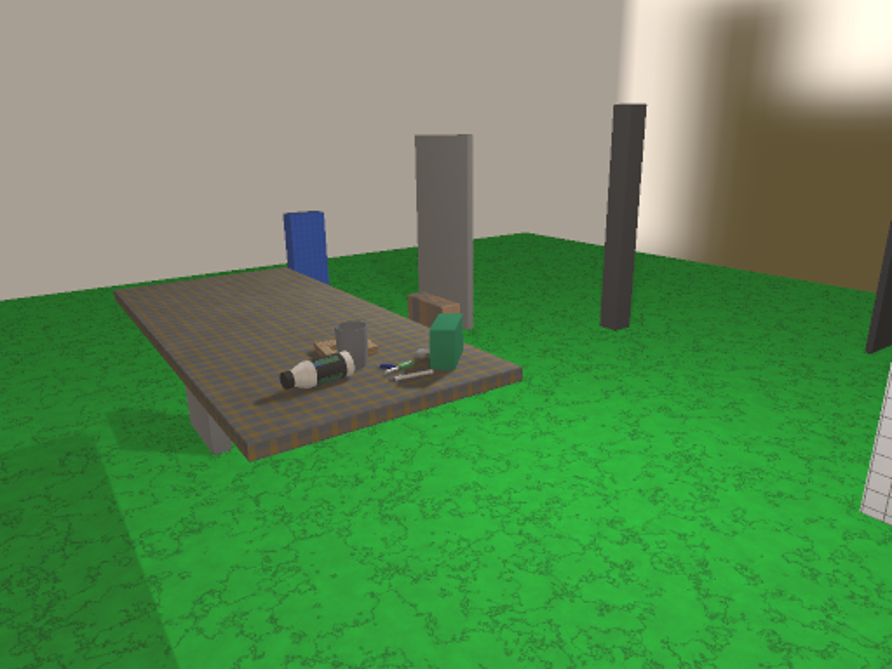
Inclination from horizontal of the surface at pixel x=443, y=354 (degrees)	90
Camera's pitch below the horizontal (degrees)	18
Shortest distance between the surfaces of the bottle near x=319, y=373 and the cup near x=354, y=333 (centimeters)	1.3
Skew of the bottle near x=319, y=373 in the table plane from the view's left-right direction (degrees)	41
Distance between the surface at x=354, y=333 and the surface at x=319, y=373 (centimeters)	11.2
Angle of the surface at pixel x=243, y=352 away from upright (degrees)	90
